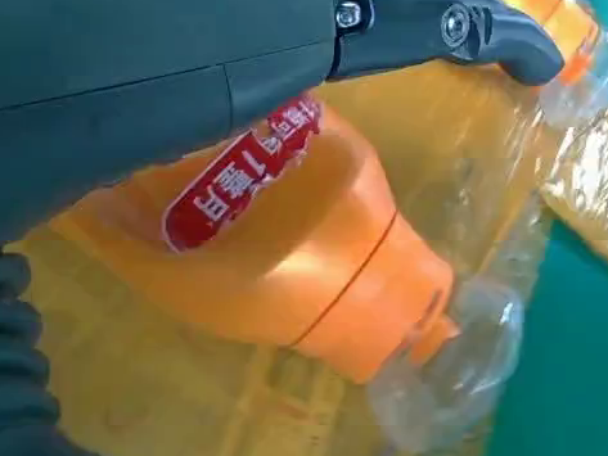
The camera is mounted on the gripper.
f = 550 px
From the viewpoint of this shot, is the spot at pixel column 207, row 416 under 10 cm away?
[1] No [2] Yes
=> 1
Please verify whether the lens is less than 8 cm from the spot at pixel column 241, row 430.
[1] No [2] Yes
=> 1
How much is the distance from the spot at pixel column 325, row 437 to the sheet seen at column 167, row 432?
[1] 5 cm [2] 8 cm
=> 1
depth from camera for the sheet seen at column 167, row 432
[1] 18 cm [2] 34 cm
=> 1
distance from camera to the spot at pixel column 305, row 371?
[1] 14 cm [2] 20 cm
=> 2
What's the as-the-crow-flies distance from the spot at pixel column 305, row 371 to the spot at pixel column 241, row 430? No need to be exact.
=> 3 cm
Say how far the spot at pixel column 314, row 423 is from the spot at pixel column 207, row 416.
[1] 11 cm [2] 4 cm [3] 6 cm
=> 2
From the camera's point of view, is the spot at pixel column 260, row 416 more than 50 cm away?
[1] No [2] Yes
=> 1
